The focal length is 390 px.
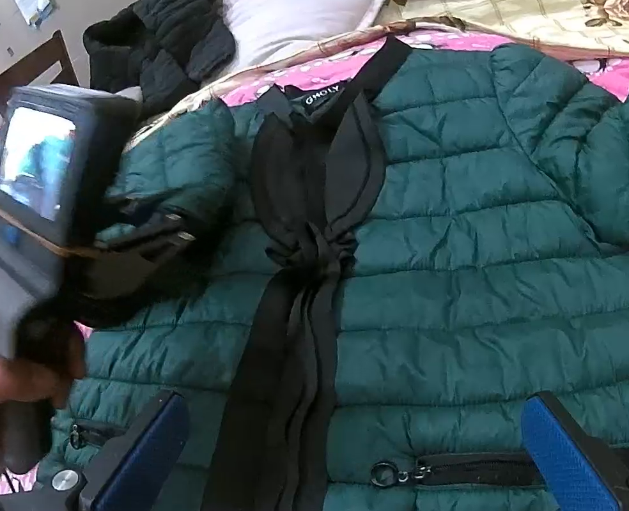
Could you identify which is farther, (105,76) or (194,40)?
(105,76)

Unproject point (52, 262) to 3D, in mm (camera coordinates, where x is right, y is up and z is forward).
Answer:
(-107, -1, 136)

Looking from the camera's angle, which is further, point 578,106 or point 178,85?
point 178,85

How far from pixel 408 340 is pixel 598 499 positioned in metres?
0.162

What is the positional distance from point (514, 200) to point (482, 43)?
0.252 m

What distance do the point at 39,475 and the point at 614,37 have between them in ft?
2.910

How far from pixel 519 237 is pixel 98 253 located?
0.247 metres

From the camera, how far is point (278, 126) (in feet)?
1.179

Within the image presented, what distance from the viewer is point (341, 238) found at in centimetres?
29.2

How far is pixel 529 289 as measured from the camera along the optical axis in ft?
0.684

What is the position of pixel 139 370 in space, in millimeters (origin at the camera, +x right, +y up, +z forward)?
(-134, -85, 270)

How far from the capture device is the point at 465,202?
27.5cm

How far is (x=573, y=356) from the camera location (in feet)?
0.551

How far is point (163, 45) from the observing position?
78.6cm

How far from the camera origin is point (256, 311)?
0.264 metres

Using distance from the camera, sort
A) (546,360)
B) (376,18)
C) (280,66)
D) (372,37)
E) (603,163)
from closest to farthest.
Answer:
(546,360)
(603,163)
(372,37)
(280,66)
(376,18)

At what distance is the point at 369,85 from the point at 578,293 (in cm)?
25.3

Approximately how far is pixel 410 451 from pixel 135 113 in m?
0.202

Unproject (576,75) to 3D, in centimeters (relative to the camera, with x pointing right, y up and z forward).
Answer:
(22.9, 16.9, 27.0)

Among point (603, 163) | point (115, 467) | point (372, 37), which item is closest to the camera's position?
point (115, 467)

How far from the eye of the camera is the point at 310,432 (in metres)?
0.199

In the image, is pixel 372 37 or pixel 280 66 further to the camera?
pixel 280 66

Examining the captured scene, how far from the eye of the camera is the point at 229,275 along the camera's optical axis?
30.4cm
